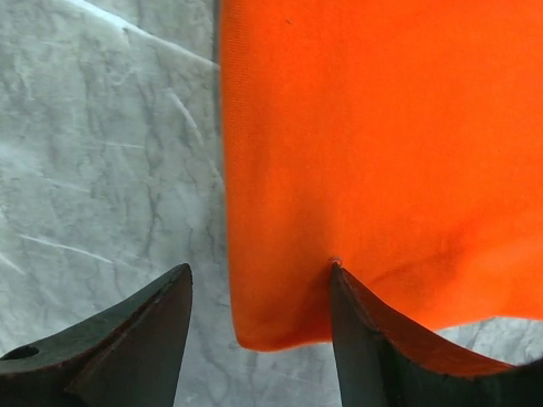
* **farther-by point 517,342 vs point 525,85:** 2 in.
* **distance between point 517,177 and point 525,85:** 1 in.
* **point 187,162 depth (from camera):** 6 in.
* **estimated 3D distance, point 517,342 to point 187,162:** 6 in.
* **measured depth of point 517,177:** 6 in.
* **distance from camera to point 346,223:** 6 in.
